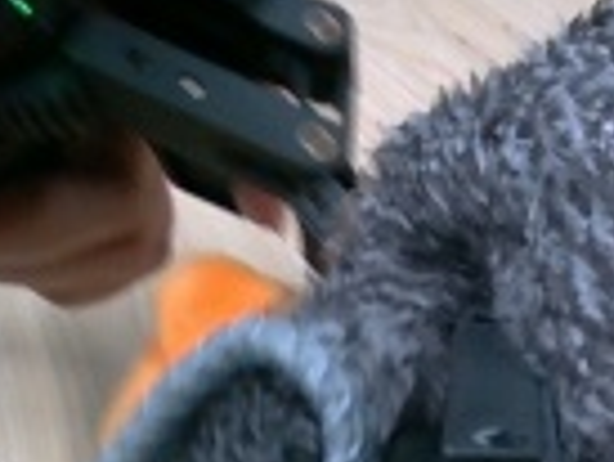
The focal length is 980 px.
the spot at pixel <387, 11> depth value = 20.6 inches
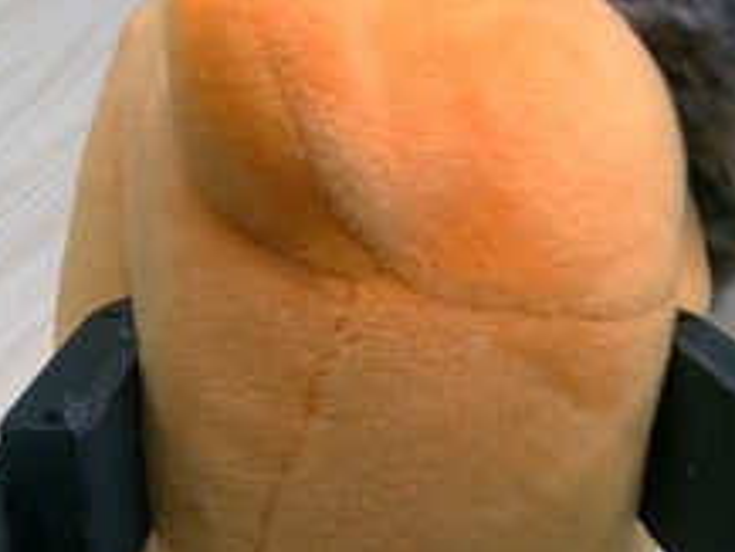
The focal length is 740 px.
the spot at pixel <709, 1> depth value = 4.4 inches
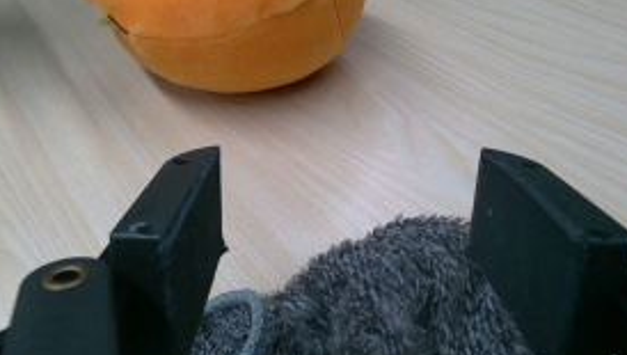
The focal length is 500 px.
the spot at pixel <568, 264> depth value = 2.9 inches
